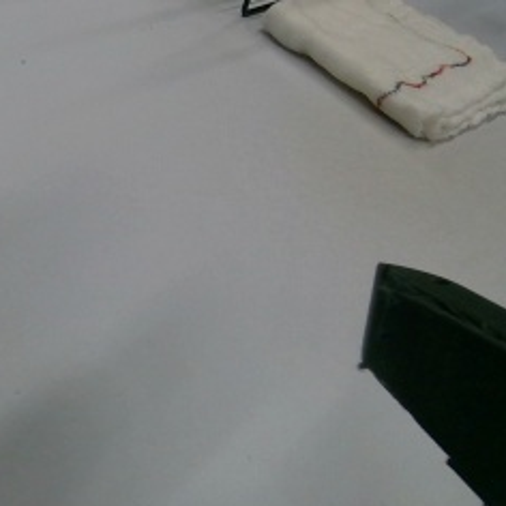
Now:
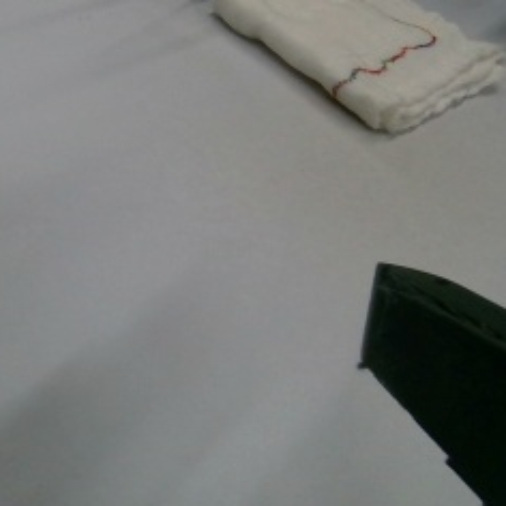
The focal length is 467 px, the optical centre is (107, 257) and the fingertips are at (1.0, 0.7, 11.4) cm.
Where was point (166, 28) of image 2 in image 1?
[220, 42]
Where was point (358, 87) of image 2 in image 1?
[401, 98]
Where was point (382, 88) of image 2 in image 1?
[424, 100]
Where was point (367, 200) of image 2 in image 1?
[412, 199]
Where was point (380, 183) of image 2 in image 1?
[423, 184]
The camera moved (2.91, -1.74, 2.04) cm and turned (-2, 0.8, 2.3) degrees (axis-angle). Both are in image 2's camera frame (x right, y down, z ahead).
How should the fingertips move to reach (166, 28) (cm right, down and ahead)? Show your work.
Match in image 1: (220, 42)
Lens distortion: small
With the camera's turn undone = (220, 42) rotated by (2, -0.8, -2.3) degrees = (206, 18)
Shift in x = 206 - 166 = 40 px
Pixels from centre = 206 - 107 = 99 px
Depth = (focal length × move right - pixels from centre × move ahead) / shift = (467 × 2.91 - 99 × 2.04) / 40 = (1358.97 - 201.96) / 40 = 1157.01 / 40 = 28.9 cm
Right of the camera = (x - centre x) × depth / focal length = (166 - 107) × 28.9 / 467 = 3.7 cm
Down from the camera = (y - centre y) × depth / focal length = (28 - 257) × 28.9 / 467 = -14.2 cm
Offset = (right, down, depth) - fingertips = (3.7, -14.2, 28.9) - (1.0, 0.7, 11.4) = (2.7, -14.9, 17.5) cm
Between the fingers? no
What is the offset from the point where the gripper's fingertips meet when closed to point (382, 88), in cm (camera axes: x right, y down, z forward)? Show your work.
Match in image 1: (424, 100)
Lens distortion: small
With the camera's turn undone = (424, 100) rotated by (2, -0.8, -2.3) degrees = (412, 71)
Shift in x = 412 - 382 = 30 px
Pixels from centre = 412 - 107 = 305 px
Depth = (focal length × move right - pixels from centre × move ahead) / shift = (467 × 2.91 - 305 × 2.04) / 30 = (1358.97 - 622.2) / 30 = 736.77 / 30 = 24.6 cm
Right of the camera ≈ 14.6 cm
Down from the camera ≈ -9.0 cm
Offset = (right, down, depth) - fingertips = (14.6, -9.0, 24.6) - (1.0, 0.7, 11.4) = (13.6, -9.7, 13.2) cm
Between the fingers? no
